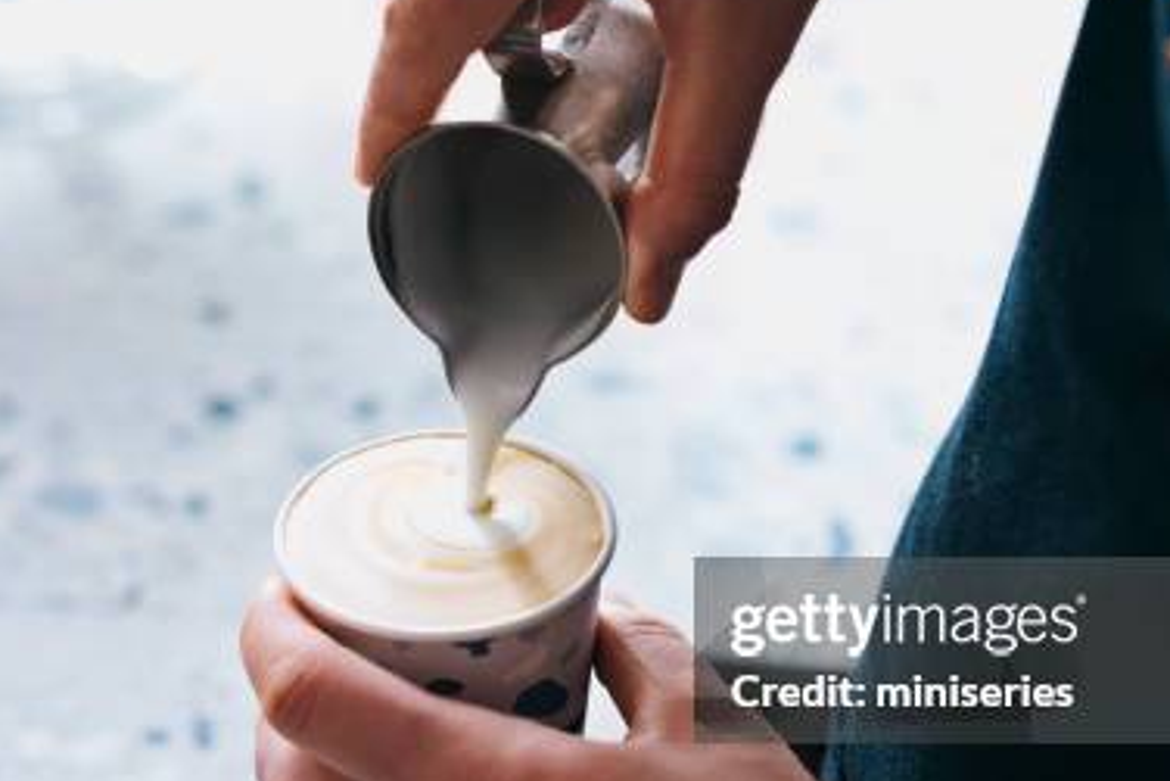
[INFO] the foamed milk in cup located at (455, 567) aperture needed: 8 cm.
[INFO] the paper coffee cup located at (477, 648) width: 8 cm.
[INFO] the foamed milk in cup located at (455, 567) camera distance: 67 cm.
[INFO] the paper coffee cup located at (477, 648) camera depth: 66 cm.
